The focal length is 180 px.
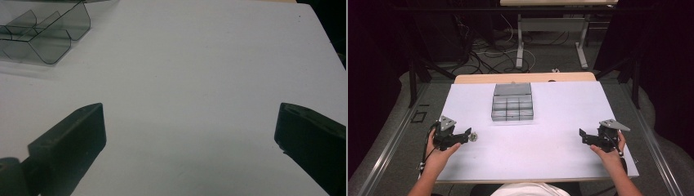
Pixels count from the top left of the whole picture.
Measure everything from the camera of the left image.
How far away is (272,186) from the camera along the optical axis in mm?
134

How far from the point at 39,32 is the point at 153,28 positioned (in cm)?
16.0

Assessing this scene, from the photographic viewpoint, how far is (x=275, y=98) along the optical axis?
0.188m

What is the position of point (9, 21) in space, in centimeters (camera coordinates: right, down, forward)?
(-30.7, -14.5, 33.2)

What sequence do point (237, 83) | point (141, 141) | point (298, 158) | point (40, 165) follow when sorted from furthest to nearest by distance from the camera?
point (237, 83) > point (141, 141) > point (298, 158) > point (40, 165)

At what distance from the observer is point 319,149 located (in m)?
0.068

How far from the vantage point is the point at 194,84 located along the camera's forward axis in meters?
0.209

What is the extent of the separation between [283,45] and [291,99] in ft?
0.328

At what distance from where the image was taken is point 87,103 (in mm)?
202

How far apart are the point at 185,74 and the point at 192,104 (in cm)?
4.7

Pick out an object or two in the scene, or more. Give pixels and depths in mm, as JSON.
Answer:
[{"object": "tray", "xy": [44, 32], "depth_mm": 229}]

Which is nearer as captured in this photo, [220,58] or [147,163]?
[147,163]

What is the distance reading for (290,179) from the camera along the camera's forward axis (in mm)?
136

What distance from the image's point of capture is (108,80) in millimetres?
225

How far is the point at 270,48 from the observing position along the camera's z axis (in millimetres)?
242

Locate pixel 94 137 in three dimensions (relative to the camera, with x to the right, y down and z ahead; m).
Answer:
(-0.035, 0.018, 0.079)

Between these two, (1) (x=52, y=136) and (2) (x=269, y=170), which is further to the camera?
(2) (x=269, y=170)

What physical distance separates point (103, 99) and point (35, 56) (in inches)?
4.94
